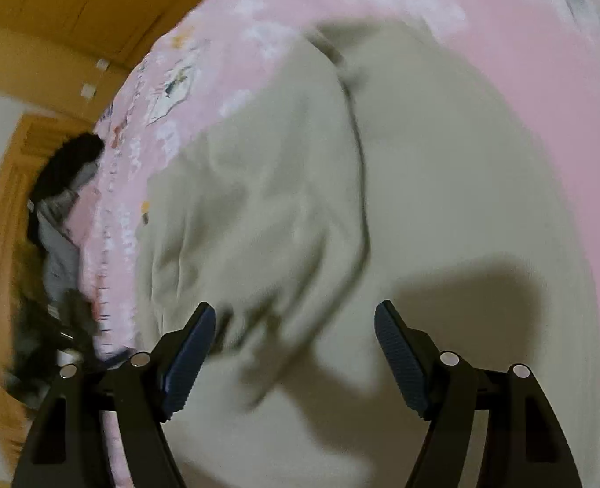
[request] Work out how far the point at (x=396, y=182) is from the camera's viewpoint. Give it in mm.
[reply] Roughly 186mm.
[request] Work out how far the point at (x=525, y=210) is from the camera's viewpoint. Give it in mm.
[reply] Roughly 126mm.
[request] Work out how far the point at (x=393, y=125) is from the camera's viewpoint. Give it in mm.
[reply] Roughly 189mm.
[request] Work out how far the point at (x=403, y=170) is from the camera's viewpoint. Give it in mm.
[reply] Roughly 183mm.
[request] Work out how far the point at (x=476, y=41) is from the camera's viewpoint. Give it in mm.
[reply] Roughly 146mm.
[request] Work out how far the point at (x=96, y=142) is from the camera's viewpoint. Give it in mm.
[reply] Roughly 803mm.
